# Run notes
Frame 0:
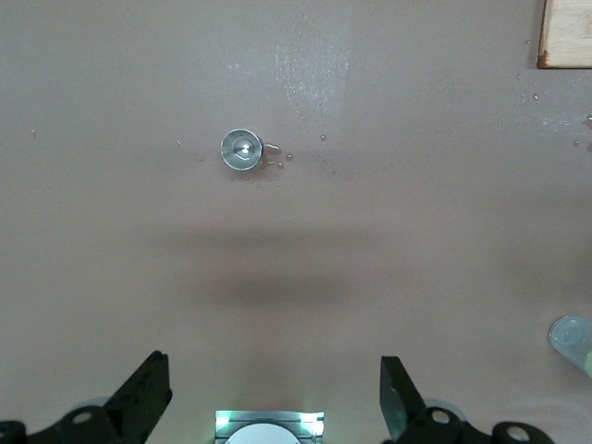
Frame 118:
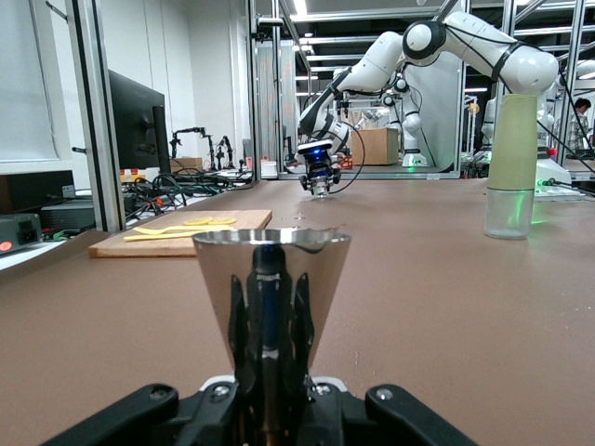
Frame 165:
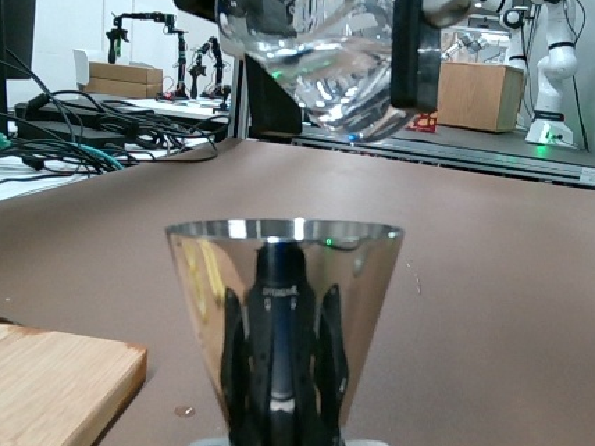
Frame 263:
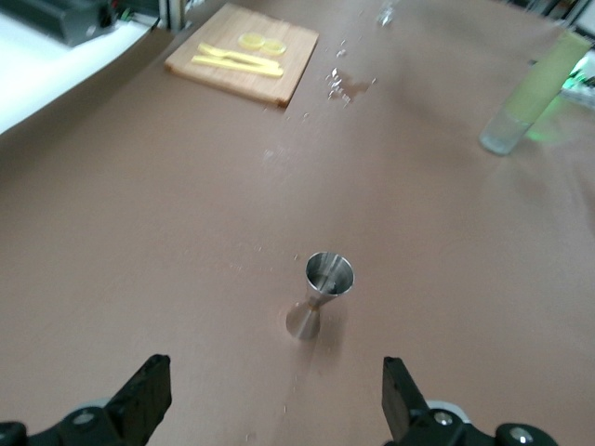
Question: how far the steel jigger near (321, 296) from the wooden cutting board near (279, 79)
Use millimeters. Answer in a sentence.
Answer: The steel jigger near (321, 296) and the wooden cutting board near (279, 79) sit about 519 millimetres from each other.

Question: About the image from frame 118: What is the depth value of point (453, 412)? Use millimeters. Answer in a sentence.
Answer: Looking through the camera, point (453, 412) is about 211 millimetres away.

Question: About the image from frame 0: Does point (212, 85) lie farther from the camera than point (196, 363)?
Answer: Nope

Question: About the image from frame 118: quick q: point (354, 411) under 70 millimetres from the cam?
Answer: Nope

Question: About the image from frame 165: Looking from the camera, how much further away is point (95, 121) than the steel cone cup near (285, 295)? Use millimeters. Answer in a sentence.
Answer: The offset in depth of point (95, 121) relative to the steel cone cup near (285, 295) is 932 millimetres.

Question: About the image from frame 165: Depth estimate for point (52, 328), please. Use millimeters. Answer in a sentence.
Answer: Point (52, 328) is at a depth of 338 millimetres.

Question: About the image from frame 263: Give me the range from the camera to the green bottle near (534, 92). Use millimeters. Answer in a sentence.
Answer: Along the camera's viewing axis, the green bottle near (534, 92) is 646 millimetres out.

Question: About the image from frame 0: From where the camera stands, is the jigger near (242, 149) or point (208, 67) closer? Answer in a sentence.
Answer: When the jigger near (242, 149) and point (208, 67) are compared by distance to the camera, the closer is the jigger near (242, 149).

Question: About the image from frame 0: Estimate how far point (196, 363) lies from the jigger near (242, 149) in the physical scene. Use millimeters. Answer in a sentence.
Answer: The 3D distance between the jigger near (242, 149) and point (196, 363) comes to 396 millimetres.

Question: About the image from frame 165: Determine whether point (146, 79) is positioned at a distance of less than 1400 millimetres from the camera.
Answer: Nope

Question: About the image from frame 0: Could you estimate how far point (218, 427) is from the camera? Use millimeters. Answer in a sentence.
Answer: By my estimate, point (218, 427) is 644 millimetres from the camera.

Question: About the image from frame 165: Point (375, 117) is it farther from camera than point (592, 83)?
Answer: Nope

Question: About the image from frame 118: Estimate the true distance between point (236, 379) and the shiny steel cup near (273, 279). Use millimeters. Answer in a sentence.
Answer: The vector from point (236, 379) to the shiny steel cup near (273, 279) has a length of 37 millimetres.

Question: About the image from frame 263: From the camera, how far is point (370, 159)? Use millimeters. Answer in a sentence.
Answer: The camera depth at point (370, 159) is 647 millimetres.

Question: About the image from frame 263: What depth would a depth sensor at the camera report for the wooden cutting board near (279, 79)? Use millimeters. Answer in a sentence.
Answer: In camera coordinates, the wooden cutting board near (279, 79) has a depth of 707 millimetres.

